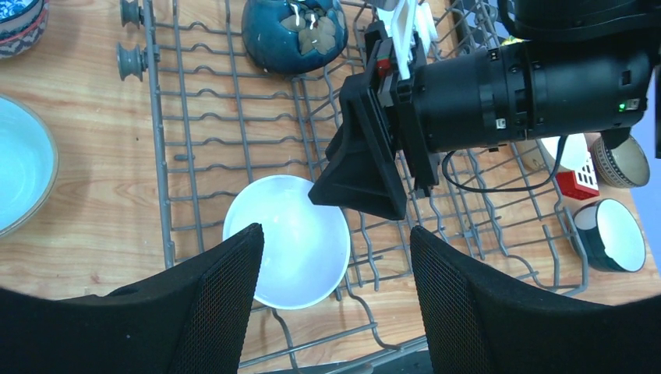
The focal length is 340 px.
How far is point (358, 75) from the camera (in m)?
0.186
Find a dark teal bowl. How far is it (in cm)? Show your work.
Position in the image: (295, 32)
Endpoints: (243, 37), (347, 37)
Size in pixels = 347 - 243 = 104 px
Physical size: about 11.3 cm
Distance = focal length * physical size / size in pixels = 340 * 11.3 / 104 = 36.9 cm
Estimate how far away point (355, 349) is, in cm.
35.0
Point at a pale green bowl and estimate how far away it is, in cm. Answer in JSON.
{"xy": [19, 175], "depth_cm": 25.1}
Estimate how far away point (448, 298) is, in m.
0.098
